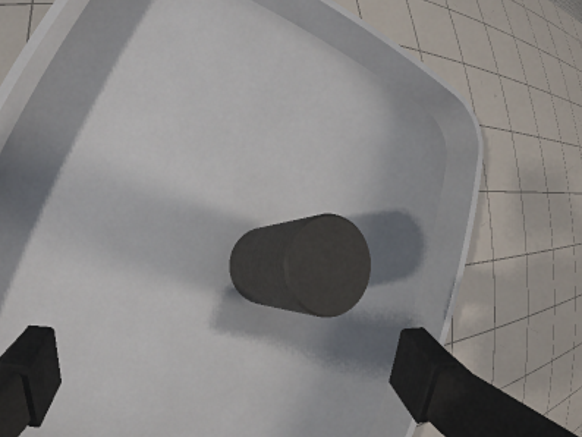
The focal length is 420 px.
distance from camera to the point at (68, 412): 0.138 m
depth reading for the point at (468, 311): 0.245 m
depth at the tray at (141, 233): 0.160 m
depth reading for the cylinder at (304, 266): 0.131 m
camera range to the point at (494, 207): 0.266 m
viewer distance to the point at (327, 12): 0.190 m
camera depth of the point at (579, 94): 0.370 m
